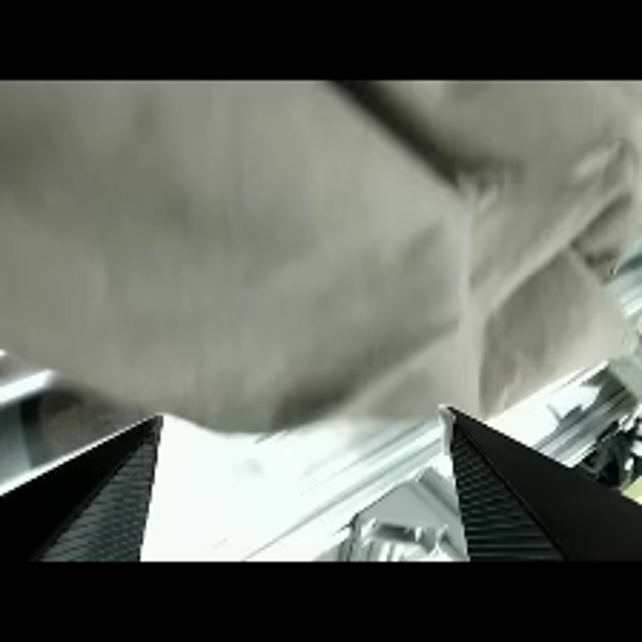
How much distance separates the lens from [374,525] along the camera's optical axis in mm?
309

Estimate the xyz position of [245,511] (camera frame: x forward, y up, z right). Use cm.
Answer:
(28.5, -7.4, -2.2)

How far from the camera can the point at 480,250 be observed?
0.233m

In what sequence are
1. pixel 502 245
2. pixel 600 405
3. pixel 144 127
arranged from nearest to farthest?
1. pixel 144 127
2. pixel 502 245
3. pixel 600 405

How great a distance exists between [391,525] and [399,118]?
18.7 cm

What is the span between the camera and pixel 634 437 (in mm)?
551

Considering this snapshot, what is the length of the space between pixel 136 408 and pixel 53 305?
50 mm

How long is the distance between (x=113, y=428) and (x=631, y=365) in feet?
1.015

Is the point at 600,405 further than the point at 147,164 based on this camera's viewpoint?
Yes

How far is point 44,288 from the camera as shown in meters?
0.161

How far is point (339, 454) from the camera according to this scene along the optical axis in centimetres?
30.8

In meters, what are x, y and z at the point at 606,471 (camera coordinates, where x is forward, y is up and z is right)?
(0.570, -0.116, 0.255)

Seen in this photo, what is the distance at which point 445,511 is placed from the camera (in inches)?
12.09

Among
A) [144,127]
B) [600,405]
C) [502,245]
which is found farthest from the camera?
[600,405]

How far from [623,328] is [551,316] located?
5.2 centimetres

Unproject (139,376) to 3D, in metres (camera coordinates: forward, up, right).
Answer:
(0.196, -0.013, -0.045)

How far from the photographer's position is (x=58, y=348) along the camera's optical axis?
17.4 cm

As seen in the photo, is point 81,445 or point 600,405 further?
point 600,405

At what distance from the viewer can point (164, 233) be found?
0.172 meters

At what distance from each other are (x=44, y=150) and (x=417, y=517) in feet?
0.755

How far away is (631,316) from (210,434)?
30.8 centimetres

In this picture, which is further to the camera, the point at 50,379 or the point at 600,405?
the point at 600,405

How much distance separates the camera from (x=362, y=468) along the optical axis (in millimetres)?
319
